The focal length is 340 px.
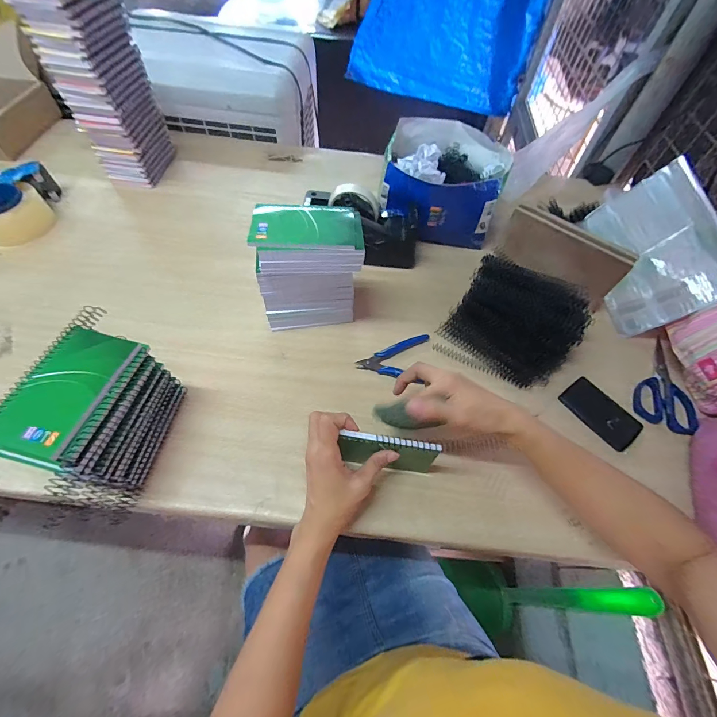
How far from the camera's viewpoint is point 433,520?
395 millimetres

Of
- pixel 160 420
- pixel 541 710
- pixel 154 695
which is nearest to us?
pixel 541 710

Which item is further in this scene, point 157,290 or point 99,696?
point 99,696

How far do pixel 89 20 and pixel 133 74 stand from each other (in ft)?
0.326

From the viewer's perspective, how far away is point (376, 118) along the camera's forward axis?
2.176m

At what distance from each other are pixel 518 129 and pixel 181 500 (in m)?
1.986

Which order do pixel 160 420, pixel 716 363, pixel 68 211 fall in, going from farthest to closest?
pixel 68 211
pixel 716 363
pixel 160 420

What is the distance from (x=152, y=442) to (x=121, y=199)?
587mm

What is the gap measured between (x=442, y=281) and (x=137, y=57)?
2.362 feet

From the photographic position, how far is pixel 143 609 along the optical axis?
110.4 cm

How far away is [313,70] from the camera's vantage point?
0.946 metres

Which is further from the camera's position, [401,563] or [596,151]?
[596,151]

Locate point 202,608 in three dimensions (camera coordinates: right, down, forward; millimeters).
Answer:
(-494, 791, 1078)

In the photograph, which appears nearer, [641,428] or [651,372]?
[641,428]

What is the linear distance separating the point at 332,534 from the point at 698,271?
65.1 cm

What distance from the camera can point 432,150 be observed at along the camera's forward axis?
562mm

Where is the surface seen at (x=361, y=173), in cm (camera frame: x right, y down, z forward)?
(0.8, -45.9, 84.6)

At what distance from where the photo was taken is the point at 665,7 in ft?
2.372

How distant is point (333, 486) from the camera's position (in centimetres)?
35.3

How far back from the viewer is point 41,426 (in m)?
0.316

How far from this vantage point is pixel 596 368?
0.538 meters

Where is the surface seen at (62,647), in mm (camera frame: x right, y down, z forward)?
(-916, 897, 1056)

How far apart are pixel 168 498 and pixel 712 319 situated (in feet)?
2.574
